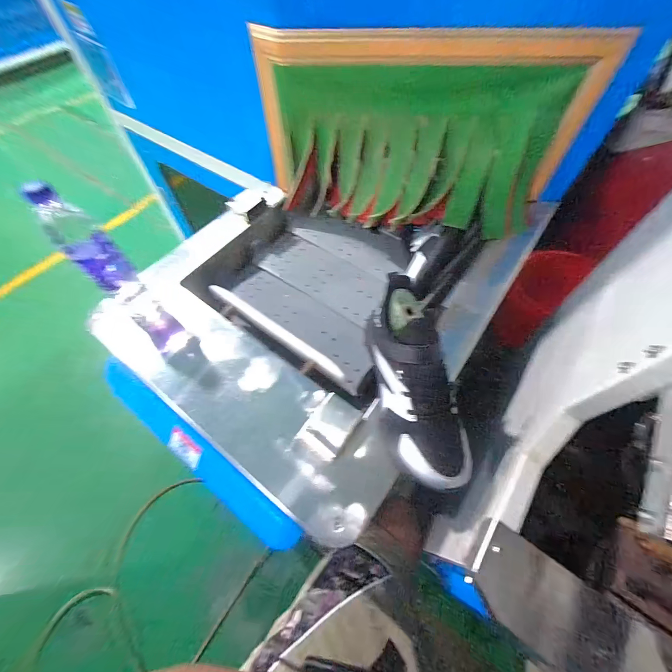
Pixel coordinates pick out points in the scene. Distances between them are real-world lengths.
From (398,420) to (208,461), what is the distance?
324 mm

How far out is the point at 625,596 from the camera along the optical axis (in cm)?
35.4

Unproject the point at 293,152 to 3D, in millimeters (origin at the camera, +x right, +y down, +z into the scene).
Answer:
(-91, -388, 651)

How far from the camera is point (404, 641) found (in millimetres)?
450

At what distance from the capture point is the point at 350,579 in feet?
1.608

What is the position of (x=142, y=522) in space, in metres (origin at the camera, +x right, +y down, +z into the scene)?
(-0.659, 0.635, 1.046)

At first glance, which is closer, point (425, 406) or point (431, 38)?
point (425, 406)

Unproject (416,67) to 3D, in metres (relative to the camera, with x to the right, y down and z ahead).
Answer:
(0.134, -0.449, 0.514)

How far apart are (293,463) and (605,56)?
760mm

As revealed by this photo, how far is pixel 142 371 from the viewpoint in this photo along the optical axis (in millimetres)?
595

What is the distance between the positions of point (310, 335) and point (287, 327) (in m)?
0.050

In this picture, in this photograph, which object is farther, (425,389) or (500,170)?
(500,170)

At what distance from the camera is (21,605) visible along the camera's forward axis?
3.289ft

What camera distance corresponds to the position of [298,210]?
747 mm

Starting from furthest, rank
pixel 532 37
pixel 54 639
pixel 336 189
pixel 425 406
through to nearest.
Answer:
pixel 54 639 → pixel 336 189 → pixel 532 37 → pixel 425 406

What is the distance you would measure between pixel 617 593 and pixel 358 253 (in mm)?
659

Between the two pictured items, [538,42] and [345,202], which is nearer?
[538,42]

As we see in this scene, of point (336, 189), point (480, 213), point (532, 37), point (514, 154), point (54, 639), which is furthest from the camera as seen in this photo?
point (54, 639)

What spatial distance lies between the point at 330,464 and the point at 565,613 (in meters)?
0.371

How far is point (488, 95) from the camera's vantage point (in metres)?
0.516

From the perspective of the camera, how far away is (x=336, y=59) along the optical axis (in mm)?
523

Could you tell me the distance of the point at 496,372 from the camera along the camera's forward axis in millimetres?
805

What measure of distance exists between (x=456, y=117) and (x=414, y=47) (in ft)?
0.415
